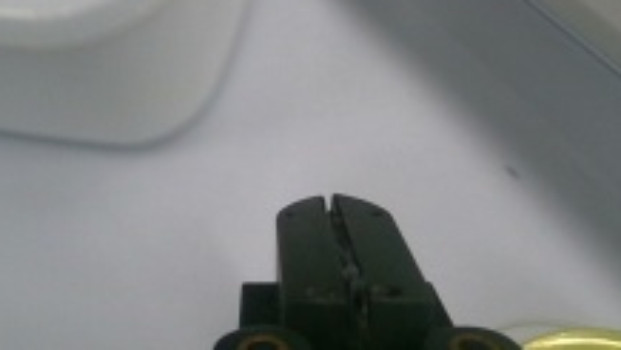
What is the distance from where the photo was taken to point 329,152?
179mm

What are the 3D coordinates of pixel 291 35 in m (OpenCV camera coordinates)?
(-0.006, -0.044, 0.200)

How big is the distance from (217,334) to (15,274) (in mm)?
61

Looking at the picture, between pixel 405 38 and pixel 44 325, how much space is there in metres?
0.14

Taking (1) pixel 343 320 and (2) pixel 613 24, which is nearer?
(1) pixel 343 320

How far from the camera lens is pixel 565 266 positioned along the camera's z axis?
0.16 meters

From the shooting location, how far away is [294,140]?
182 mm

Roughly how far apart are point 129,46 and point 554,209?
116mm

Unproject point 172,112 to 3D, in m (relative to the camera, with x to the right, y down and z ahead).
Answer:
(-0.040, -0.018, 0.178)

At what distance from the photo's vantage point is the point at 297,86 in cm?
19.1

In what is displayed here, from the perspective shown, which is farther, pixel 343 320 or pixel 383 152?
pixel 383 152

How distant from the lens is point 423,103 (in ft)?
0.61

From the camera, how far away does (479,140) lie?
17.8cm

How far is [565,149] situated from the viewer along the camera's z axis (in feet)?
0.58

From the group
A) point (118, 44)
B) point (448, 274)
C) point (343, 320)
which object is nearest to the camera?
point (343, 320)

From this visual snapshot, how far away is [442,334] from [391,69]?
0.13 meters

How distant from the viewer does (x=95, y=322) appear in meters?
0.16

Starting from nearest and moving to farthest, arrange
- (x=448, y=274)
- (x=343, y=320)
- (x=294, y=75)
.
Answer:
(x=343, y=320) → (x=448, y=274) → (x=294, y=75)

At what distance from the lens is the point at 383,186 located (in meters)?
0.17

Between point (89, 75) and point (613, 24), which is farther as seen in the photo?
point (613, 24)

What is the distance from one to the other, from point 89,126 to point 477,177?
0.359 feet

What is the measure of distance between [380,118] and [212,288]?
6.9cm

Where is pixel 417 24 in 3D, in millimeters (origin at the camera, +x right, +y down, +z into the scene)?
(33, -47, 199)
